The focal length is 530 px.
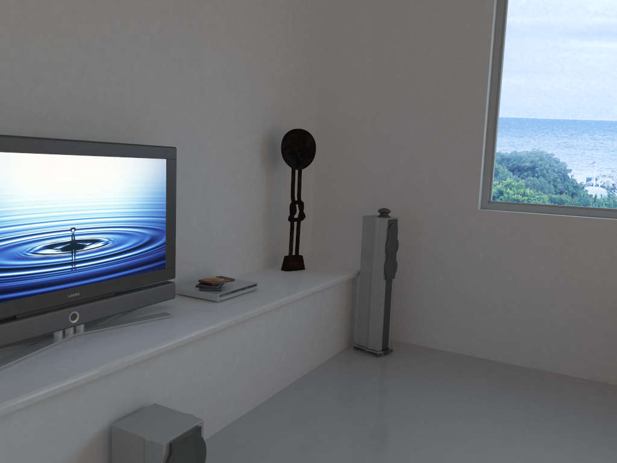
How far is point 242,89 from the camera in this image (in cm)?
388

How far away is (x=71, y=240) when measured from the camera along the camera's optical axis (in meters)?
2.46

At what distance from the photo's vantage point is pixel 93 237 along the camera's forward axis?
101 inches

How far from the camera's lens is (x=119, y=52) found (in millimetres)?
2888

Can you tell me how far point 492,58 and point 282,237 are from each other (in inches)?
87.2

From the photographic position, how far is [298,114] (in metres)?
4.60

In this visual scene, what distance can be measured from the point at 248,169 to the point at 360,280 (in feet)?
4.18

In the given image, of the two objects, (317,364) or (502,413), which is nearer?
(502,413)

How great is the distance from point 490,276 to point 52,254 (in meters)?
3.20

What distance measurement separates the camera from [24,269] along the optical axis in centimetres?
227

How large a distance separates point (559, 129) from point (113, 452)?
367cm

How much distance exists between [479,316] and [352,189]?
1519mm

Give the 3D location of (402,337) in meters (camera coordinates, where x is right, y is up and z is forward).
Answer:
(0.82, -0.92, 4.66)

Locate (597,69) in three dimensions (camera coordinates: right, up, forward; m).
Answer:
(2.10, 1.18, 3.88)

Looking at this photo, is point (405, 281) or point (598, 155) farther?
point (405, 281)

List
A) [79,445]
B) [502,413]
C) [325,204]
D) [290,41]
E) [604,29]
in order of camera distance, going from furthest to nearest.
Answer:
[325,204]
[290,41]
[604,29]
[502,413]
[79,445]

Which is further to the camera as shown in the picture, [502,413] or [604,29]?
[604,29]

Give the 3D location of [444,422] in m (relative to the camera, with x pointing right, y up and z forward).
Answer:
(0.82, -1.14, 3.21)

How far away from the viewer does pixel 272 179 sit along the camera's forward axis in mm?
4333

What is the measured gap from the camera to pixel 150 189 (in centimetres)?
286

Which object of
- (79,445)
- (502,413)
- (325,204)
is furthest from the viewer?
(325,204)

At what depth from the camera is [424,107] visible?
14.4 feet

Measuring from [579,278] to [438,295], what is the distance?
1070 mm
